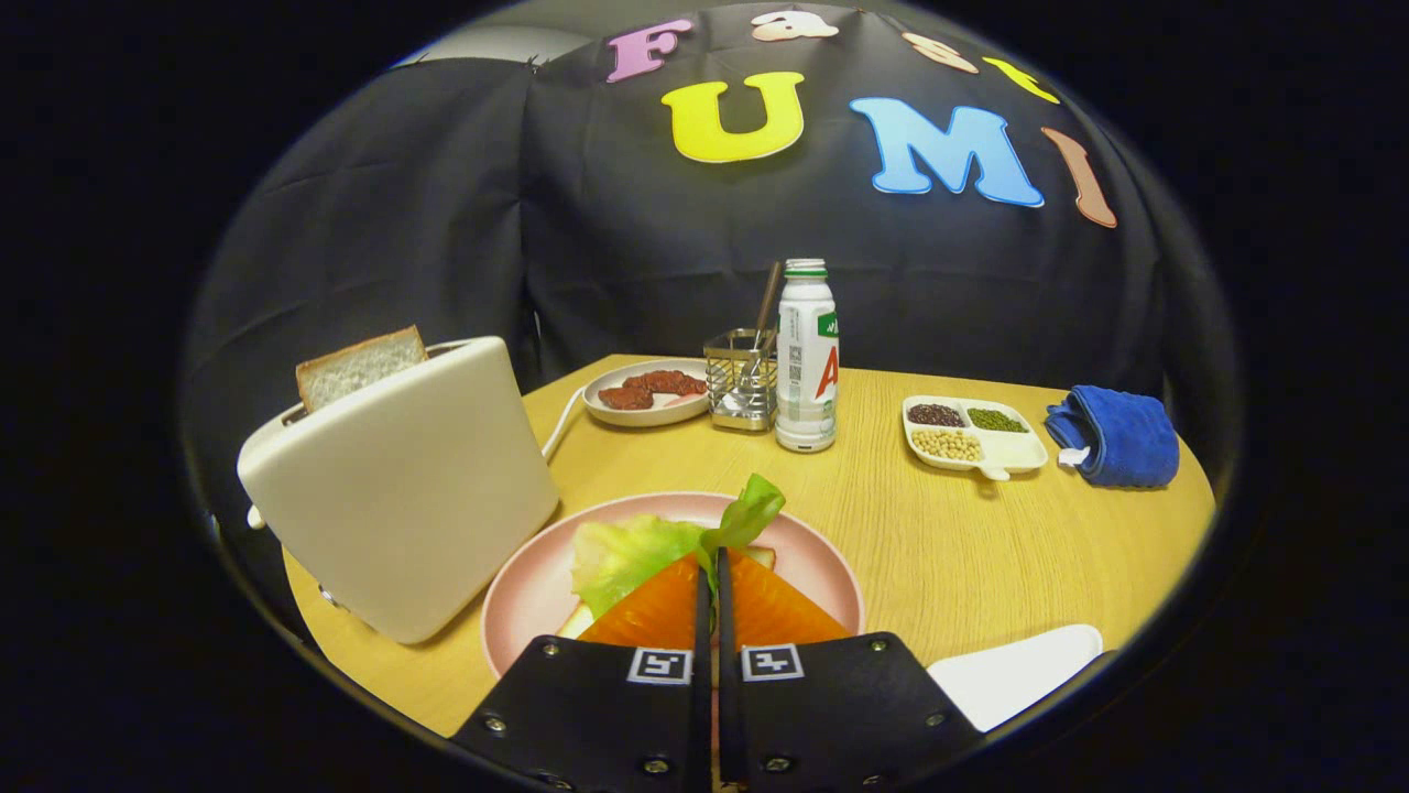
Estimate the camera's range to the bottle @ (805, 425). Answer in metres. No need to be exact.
0.33m
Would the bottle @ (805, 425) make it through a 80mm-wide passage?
yes
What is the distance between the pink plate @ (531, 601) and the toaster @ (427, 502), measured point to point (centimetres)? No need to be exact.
9cm
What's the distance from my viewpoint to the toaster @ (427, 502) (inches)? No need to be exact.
6in
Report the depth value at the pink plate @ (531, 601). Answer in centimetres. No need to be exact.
17cm
